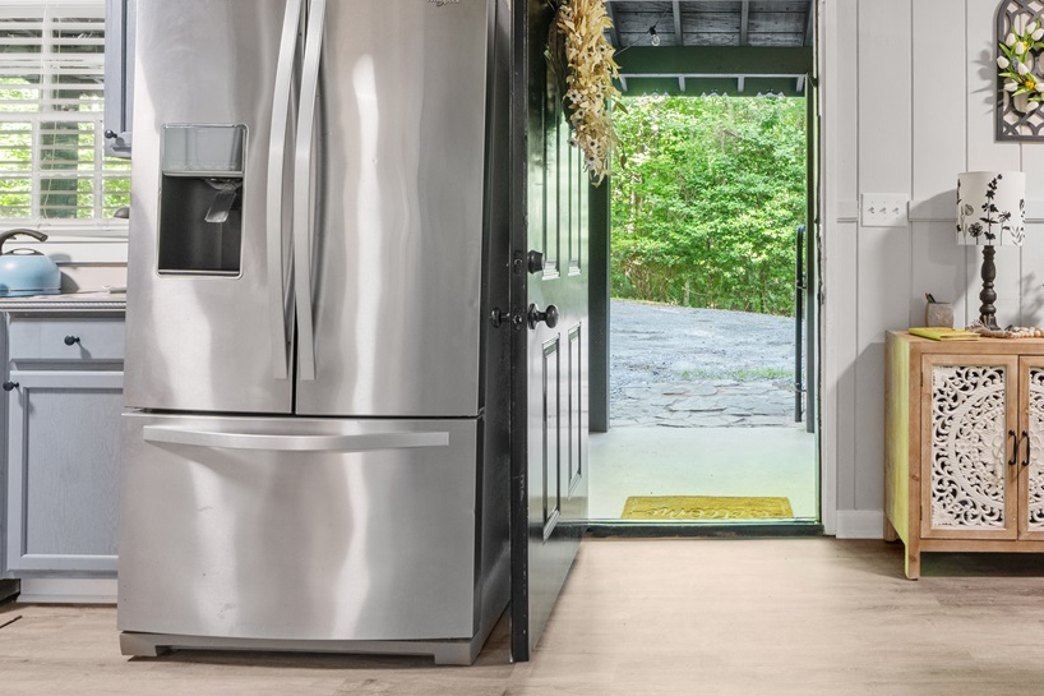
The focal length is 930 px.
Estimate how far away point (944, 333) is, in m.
3.280
